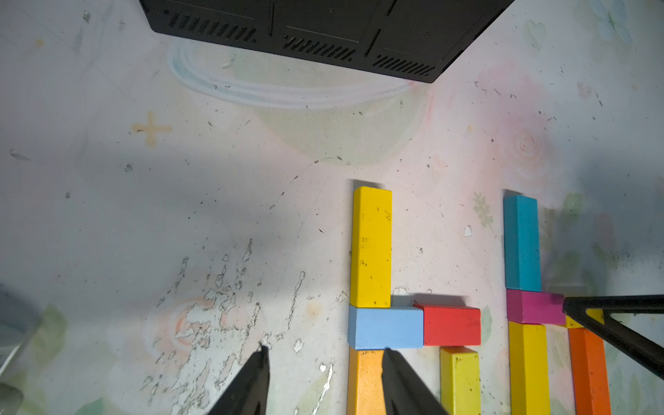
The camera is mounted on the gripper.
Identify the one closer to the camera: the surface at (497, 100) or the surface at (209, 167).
surface at (209, 167)
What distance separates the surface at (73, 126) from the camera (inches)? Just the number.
6.0
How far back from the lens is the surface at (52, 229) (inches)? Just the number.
5.7
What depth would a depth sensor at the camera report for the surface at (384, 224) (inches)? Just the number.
7.5
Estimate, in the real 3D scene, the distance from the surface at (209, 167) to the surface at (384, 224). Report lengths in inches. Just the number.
5.6
